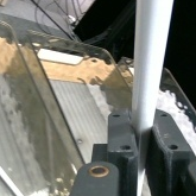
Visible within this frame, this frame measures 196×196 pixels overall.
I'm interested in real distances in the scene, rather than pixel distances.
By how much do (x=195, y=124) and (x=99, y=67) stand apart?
0.228m

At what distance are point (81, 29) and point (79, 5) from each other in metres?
0.550

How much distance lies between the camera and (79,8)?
7.024 feet

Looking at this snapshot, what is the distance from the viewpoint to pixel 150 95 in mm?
82

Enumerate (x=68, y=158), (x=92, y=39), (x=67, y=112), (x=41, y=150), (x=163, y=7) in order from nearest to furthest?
(x=163, y=7) < (x=68, y=158) < (x=41, y=150) < (x=67, y=112) < (x=92, y=39)

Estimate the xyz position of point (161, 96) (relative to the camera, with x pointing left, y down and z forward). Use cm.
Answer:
(-14.1, -0.2, 56.9)

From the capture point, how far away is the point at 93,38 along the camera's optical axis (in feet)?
5.430

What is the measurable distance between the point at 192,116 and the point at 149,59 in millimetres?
477

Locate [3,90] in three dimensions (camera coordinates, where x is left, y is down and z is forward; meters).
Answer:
(0.120, -0.009, 0.337)

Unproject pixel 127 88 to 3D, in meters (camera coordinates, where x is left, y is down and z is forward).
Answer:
(-0.050, -0.016, 0.431)

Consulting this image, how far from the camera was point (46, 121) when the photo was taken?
0.274 m

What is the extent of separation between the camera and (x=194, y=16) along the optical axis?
1.295 metres

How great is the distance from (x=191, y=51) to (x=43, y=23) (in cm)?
100.4

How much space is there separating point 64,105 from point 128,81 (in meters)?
0.115

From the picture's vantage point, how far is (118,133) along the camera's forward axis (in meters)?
0.091

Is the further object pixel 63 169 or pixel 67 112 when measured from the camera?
pixel 67 112

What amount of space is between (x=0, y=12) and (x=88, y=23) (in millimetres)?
523

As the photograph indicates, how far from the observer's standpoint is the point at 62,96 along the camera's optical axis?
417 mm

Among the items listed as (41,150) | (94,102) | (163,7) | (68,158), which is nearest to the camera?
(163,7)

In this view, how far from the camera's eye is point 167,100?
21.90 inches

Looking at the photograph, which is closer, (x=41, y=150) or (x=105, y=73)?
(x=41, y=150)

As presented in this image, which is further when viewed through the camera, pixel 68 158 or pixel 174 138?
pixel 68 158

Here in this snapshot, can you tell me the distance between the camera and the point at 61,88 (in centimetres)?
42.9
